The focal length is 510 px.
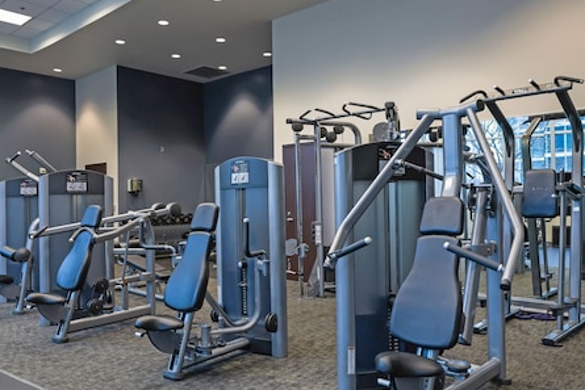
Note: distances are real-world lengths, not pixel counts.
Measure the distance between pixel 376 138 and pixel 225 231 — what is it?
288cm

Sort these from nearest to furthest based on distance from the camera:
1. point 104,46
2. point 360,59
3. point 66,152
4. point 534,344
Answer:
point 534,344, point 360,59, point 104,46, point 66,152

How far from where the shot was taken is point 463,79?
6.23 meters

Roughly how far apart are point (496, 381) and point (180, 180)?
31.5 ft

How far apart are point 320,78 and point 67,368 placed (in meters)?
5.50

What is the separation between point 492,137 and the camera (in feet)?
20.5

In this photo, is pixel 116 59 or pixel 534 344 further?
pixel 116 59

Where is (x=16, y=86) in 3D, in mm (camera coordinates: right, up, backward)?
(-5825, 2293, -10903)

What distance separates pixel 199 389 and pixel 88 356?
1.18 metres

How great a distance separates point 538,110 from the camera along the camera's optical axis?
5646mm

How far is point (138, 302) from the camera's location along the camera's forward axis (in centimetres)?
592

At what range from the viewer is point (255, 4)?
7636 millimetres

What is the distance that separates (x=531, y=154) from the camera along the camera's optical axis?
18.3 feet

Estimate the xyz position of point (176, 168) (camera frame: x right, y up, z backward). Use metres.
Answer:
(-2.62, 0.59, -11.67)

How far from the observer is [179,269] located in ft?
11.6

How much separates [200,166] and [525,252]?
7.65m

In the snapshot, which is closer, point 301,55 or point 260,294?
point 260,294

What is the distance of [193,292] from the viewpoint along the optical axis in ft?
10.9

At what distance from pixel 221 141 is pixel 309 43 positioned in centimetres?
444

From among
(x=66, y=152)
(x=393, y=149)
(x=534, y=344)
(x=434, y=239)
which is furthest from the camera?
(x=66, y=152)

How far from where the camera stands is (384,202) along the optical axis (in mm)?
3195

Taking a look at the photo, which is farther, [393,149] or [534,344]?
[534,344]

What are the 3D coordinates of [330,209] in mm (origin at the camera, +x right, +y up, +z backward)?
(494, -192, -6680)
